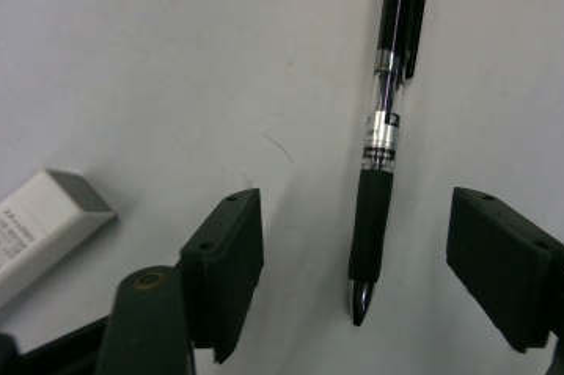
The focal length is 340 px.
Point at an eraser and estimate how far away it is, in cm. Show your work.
Pixel: (54, 212)
Endpoints: (5, 199), (55, 261)
Apparent size = sqrt((55 - 5)^2 + (261 - 199)^2) = 80 px
True size: about 2.4 cm
Depth = focal length * true size / apparent size = 340 * 2.4 / 80 = 10.2 cm
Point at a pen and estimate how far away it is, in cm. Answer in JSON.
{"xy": [385, 91], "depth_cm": 12.2}
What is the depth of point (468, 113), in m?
0.13
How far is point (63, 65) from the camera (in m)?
0.12
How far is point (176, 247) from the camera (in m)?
0.12
